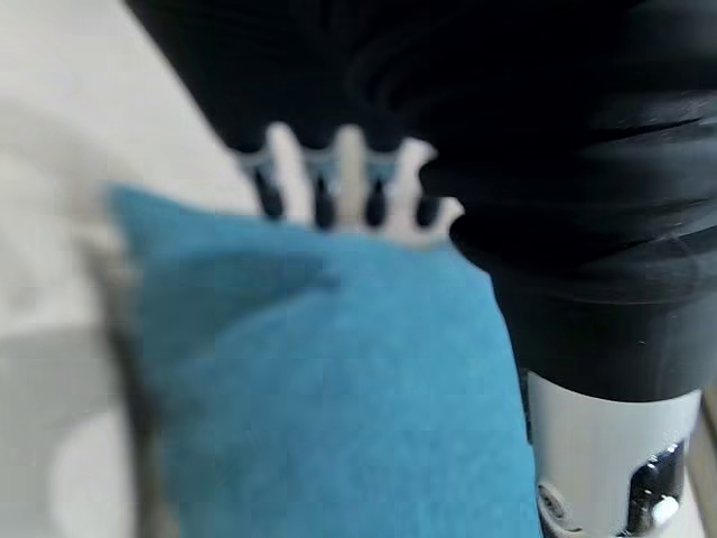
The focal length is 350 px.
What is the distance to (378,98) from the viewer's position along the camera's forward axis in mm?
68

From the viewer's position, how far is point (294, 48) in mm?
68

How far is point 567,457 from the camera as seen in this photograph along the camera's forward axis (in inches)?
3.18

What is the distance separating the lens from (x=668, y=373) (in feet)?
0.21

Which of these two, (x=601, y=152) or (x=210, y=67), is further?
(x=210, y=67)

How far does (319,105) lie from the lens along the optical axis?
87 millimetres

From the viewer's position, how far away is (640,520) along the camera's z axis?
8.2cm

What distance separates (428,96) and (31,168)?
23.1 centimetres

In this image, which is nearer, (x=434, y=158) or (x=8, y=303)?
(x=434, y=158)

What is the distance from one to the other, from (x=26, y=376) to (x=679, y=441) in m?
0.23

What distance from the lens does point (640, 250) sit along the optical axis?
56 millimetres

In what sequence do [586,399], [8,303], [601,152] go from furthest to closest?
[8,303] → [586,399] → [601,152]

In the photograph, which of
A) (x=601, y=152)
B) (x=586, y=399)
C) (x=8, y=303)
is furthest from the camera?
(x=8, y=303)

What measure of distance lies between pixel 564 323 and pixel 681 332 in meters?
0.02

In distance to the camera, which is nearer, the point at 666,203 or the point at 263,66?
the point at 666,203

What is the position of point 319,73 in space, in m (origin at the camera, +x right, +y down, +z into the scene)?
(-0.010, -0.046, 0.075)

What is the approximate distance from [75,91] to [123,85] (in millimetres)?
28

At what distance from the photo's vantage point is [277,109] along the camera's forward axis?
0.09 meters

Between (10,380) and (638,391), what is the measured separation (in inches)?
8.90

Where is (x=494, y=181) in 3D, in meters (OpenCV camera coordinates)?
(0.022, -0.018, 0.060)

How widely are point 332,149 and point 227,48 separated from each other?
0.137 feet

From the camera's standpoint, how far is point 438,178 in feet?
0.23

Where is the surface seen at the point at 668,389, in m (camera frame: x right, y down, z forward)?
(0.057, 0.019, 0.066)
